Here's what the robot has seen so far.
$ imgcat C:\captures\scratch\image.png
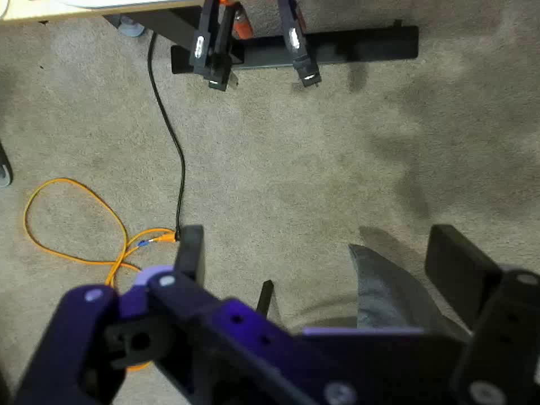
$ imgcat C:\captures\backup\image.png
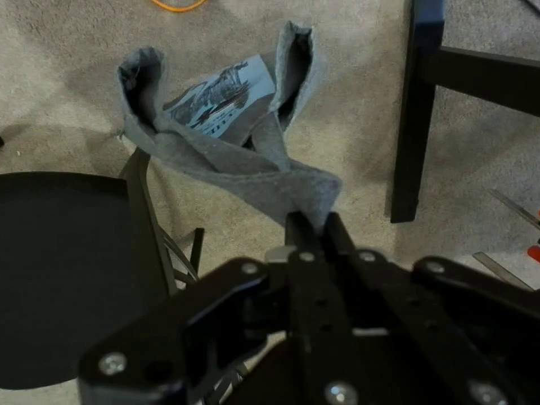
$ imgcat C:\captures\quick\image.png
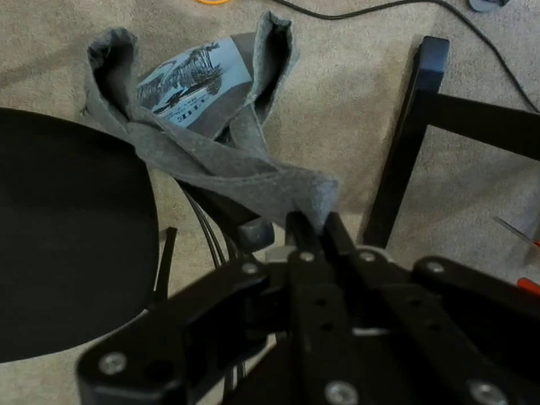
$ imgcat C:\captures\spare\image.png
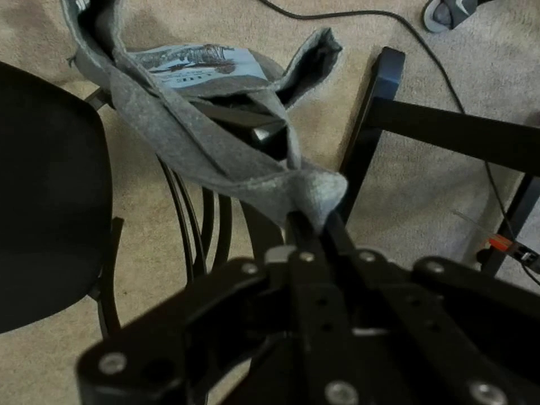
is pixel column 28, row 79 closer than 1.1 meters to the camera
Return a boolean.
True
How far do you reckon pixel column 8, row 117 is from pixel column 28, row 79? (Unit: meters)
0.07 meters.
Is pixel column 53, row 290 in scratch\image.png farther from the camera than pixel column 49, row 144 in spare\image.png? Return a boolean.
True
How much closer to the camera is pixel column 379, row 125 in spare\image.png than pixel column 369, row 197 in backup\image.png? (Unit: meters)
0.21 meters.
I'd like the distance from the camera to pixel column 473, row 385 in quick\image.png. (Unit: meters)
0.07 meters.
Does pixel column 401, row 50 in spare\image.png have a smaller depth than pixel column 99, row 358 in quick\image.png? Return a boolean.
False
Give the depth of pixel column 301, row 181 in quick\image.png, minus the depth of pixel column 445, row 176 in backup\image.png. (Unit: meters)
-1.23 meters.
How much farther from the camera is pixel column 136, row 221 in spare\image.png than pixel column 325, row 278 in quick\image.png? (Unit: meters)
1.05 meters.
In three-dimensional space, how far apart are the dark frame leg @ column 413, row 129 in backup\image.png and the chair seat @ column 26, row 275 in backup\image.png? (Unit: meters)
1.04 meters.
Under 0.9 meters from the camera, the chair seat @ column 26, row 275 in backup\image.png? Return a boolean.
True
